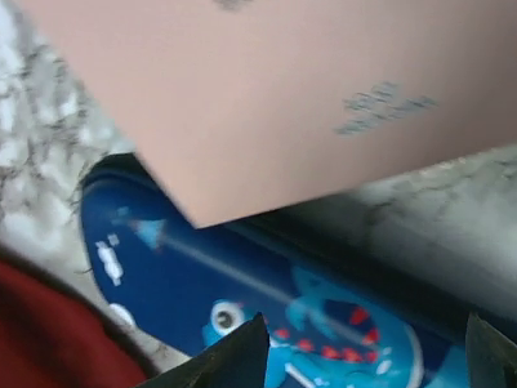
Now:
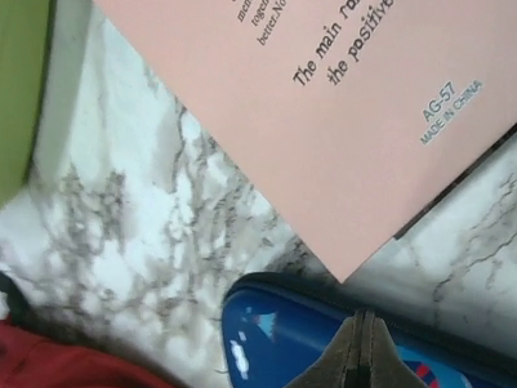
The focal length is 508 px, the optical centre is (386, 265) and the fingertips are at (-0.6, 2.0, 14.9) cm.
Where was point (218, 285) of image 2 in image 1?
[72, 162]
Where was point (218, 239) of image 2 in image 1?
[66, 103]
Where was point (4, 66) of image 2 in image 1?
out of view
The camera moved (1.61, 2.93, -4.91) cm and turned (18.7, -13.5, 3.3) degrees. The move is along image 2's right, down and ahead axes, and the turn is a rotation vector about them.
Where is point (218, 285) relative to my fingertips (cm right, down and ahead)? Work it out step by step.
Same point in image 1: (72, 162)
Lens distortion: small
Without the rotation = (72, 162) rotated by (-18.7, 13.5, -3.3) degrees = (221, 345)
Parallax in y = 345 - 285 = 60 px
Pixels from centre = 345 - 265 = 80 px
Depth = (focal length * move down - pixels from centre * move ahead) / parallax = (508 * 2.93 - 80 * (-4.91)) / 60 = (1488.44 - (-392.8)) / 60 = 1881.24 / 60 = 31.4 cm
Right of the camera = (x - centre x) * depth / focal length = (218 - 386) * 31.4 / 508 = -10.4 cm
Down from the camera = (y - centre y) * depth / focal length = (285 - 265) * 31.4 / 508 = 1.2 cm
From the fingertips = (right, down, depth) - fingertips = (-10.4, 1.2, 31.4) - (-0.6, 2.0, 14.9) = (-9.8, -0.8, 16.5) cm
Is that point where the fingertips would close? no
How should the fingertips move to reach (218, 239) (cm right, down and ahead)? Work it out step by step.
Same point in image 1: (66, 103)
Lens distortion: small
Without the rotation = (66, 103) rotated by (-18.7, 13.5, -3.3) degrees = (220, 295)
Parallax in y = 295 - 239 = 56 px
Pixels from centre = 295 - 265 = 30 px
Depth = (focal length * move down - pixels from centre * move ahead) / parallax = (508 * 2.93 - 30 * (-4.91)) / 56 = (1488.44 - (-147.3)) / 56 = 1635.74 / 56 = 29.2 cm
Right of the camera = (x - centre x) * depth / focal length = (218 - 386) * 29.2 / 508 = -9.7 cm
Down from the camera = (y - centre y) * depth / focal length = (239 - 265) * 29.2 / 508 = -1.5 cm
From the fingertips = (right, down, depth) - fingertips = (-9.7, -1.5, 29.2) - (-0.6, 2.0, 14.9) = (-9.1, -3.5, 14.3) cm
Is that point where the fingertips would close? no
